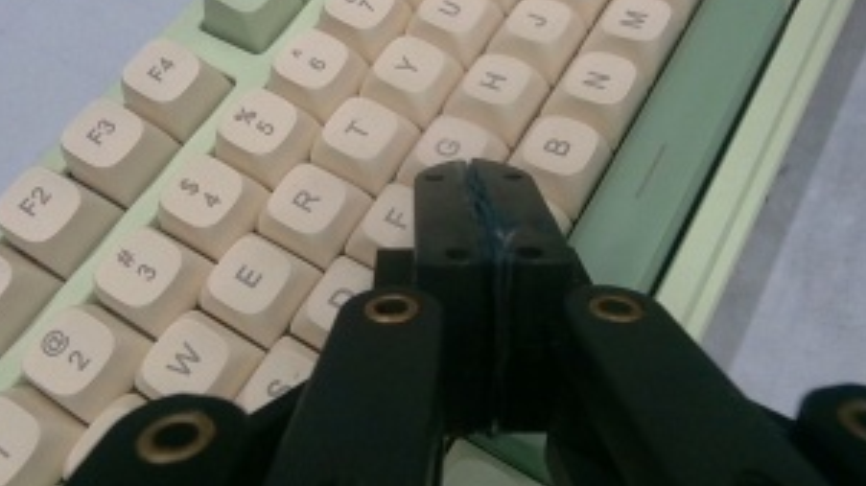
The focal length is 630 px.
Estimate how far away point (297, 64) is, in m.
0.135
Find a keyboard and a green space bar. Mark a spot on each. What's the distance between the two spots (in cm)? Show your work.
Keyboard: pixel (588, 47), depth ≈ 13.6 cm
Green space bar: pixel (625, 231), depth ≈ 11.4 cm
Difference across the image ≈ 4.1 cm
Depth difference = 13.6 - 11.4 = 2.2 cm
Distance = sqrt(difference across the image^2 + depth difference^2) = sqrt(4.1^2 + 2.2^2) = 4.7 cm
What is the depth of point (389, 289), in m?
0.083
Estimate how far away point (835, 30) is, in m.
0.140
